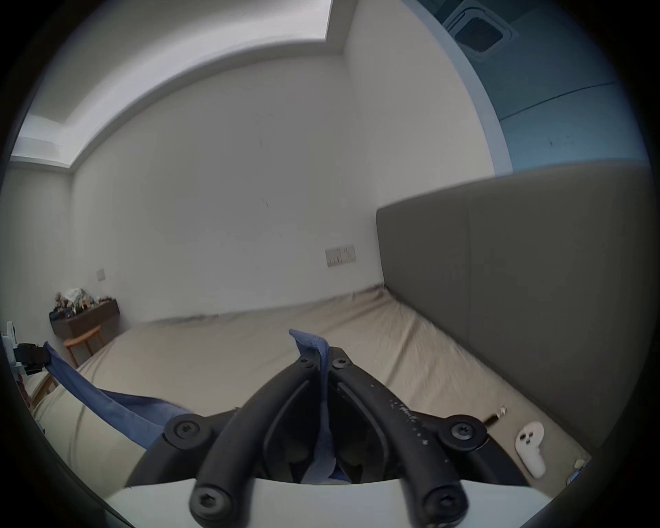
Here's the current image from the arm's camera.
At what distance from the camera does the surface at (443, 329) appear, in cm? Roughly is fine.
Depth: 59 centimeters.
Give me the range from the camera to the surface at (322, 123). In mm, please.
The depth is 1033 millimeters.
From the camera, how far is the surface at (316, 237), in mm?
1147 millimeters from the camera.
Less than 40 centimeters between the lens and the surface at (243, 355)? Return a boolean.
false
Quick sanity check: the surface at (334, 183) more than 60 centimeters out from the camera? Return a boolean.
true
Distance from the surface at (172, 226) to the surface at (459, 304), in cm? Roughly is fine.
Looks like 158 centimeters.
